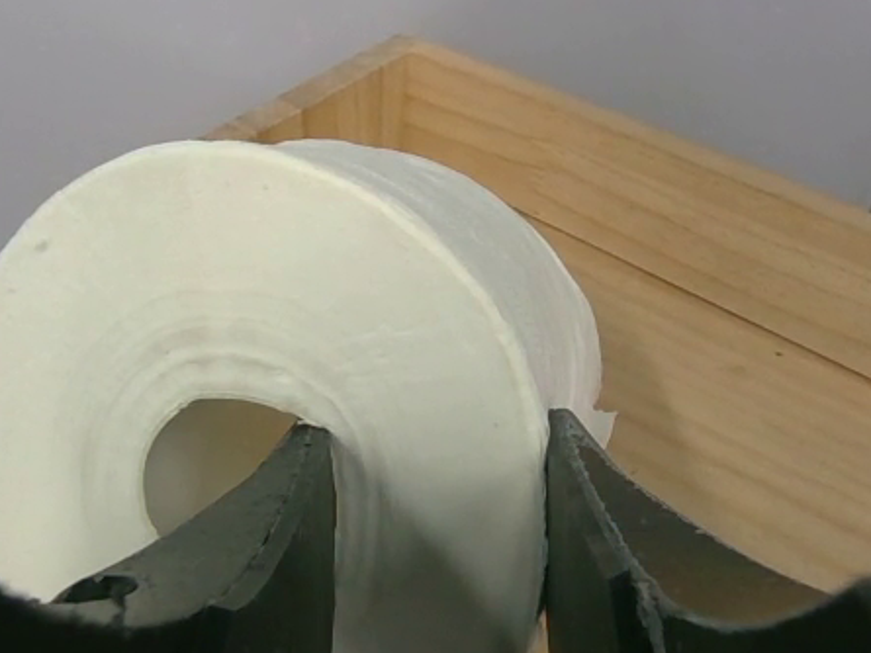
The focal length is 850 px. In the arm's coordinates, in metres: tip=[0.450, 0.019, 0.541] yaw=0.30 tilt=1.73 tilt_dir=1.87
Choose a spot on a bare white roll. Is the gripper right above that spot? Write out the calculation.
Bare white roll: pixel (308, 278)
Where the gripper would land: (445, 426)
Error right in the picture ~ -0.020 m
Error up in the picture ~ -0.001 m
Picture right, in the arm's axes = (cos(yaw), sin(yaw)) = (cos(0.30), sin(0.30)) = (0.955, 0.296)
Picture up, in the arm's axes = (-sin(yaw), cos(yaw)) = (-0.296, 0.955)
Move = error right * picture right + error up * picture up = -0.020 * (0.955, 0.296) + (-0.001) * (-0.296, 0.955) = (-0.019, -0.007) m
Target = tip + move = (0.450, 0.019) + (-0.019, -0.007) = (0.431, 0.012) m
Distance to move = sqrt((-0.019)**2 + (-0.007)**2) = 0.02025 m
Lined up (within 0.02 m)? 0.02025 >= 0.02, so no
